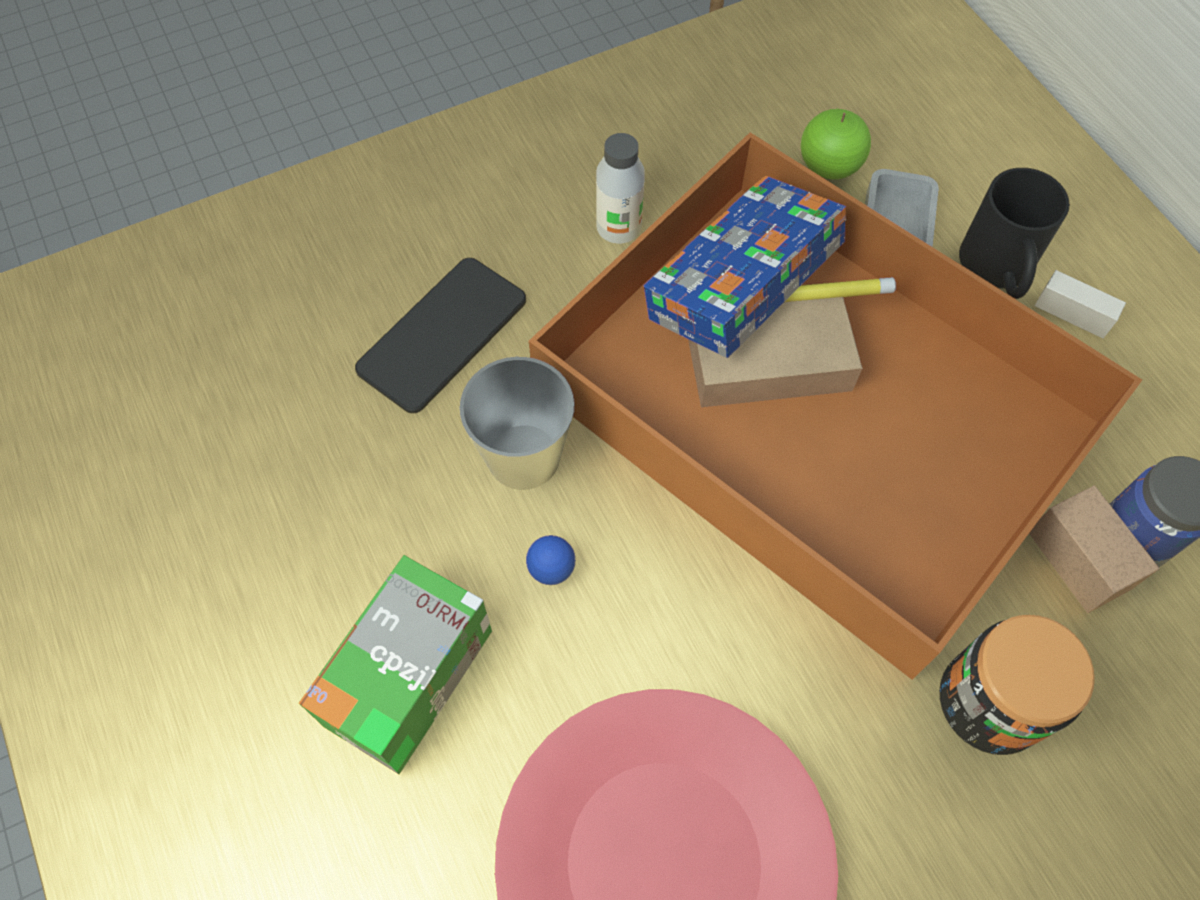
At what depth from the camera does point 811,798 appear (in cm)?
77.5

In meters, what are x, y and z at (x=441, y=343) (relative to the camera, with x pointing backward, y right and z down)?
(-0.961, -0.142, -0.095)

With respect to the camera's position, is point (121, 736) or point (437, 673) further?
point (121, 736)

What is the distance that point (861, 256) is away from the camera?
0.995m

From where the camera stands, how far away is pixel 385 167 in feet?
3.485

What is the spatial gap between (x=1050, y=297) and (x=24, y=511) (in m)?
0.911

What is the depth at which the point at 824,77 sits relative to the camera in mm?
1118

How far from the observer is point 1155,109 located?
1.004 metres

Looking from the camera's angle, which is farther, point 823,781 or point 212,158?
point 212,158

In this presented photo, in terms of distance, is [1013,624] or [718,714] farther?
[718,714]

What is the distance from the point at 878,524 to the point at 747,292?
0.221 m

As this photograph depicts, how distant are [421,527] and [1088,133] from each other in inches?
30.66

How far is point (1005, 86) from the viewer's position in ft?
3.654

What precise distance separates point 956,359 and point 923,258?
0.317ft

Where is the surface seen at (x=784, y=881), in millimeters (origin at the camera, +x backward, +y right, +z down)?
(-760, 131, 306)

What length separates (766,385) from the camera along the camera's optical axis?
3.009ft

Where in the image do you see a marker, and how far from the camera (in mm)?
[843, 289], 928 mm

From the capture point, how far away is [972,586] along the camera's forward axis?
2.842ft

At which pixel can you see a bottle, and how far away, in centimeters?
(620, 189), 95.3 centimeters
